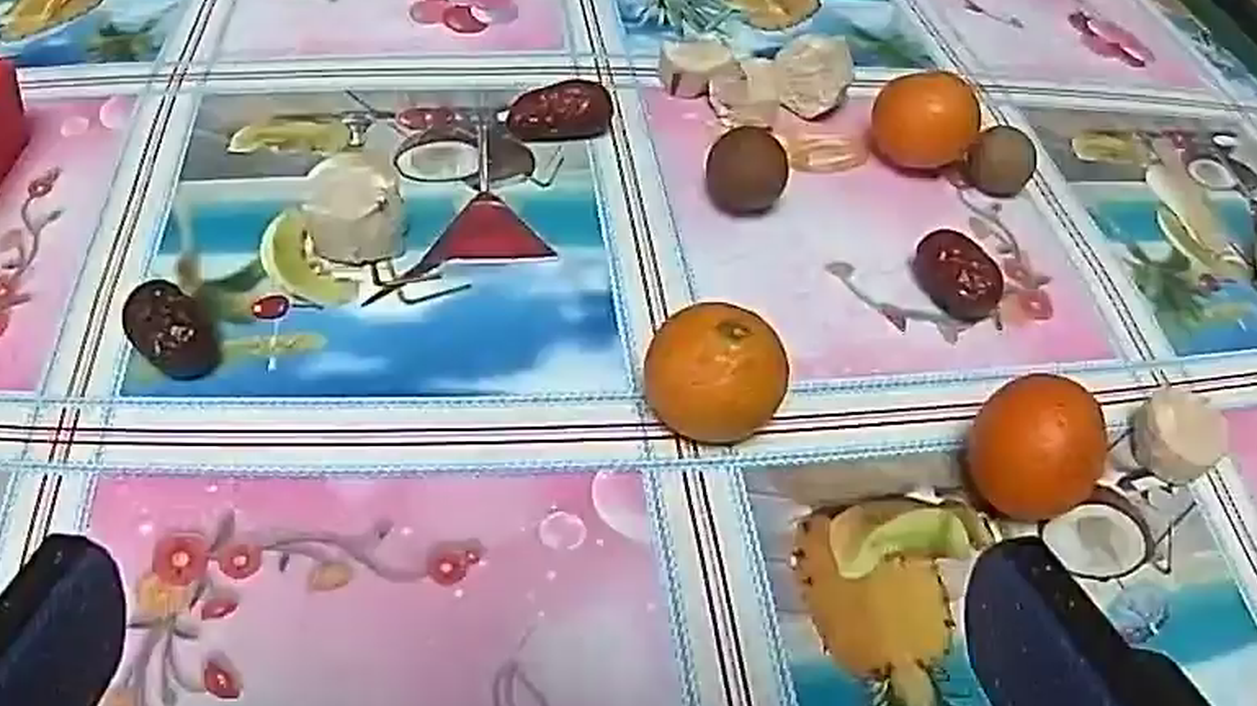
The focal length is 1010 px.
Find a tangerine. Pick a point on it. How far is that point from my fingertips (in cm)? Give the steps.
Where the fingertips would meet: pixel (544, 514), depth ≈ 13.1 cm
Tangerine: pixel (716, 373), depth ≈ 21.4 cm
Forward = object depth - fingertip depth = 21.4 - 13.1 = 8.3 cm
Right of the fingertips ≈ 3.7 cm
Down from the fingertips ≈ -0.9 cm
Total distance = √(forward² + right² + down²) = √(8.3² + 3.7² + (-0.9)²) = 9.1 cm
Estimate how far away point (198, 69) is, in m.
0.329
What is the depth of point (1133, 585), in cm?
19.8
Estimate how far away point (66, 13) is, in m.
0.358
